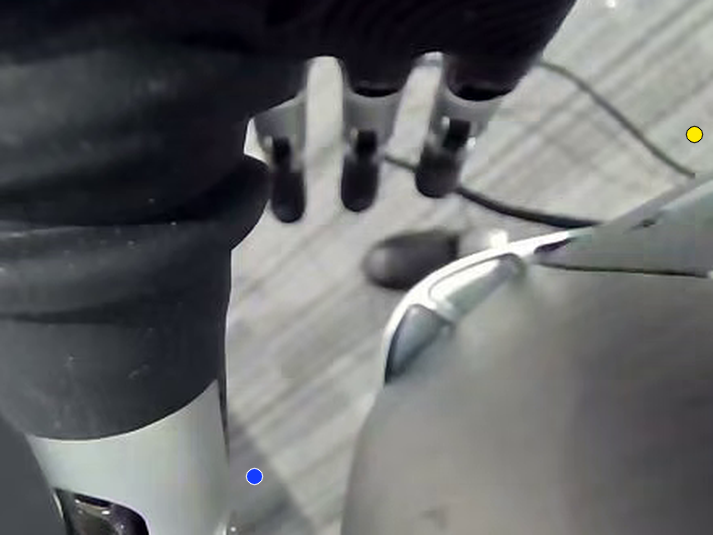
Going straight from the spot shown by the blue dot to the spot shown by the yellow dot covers 0.627 m.
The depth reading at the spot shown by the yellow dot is 0.485 m.
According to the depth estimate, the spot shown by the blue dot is 0.647 m from the camera.
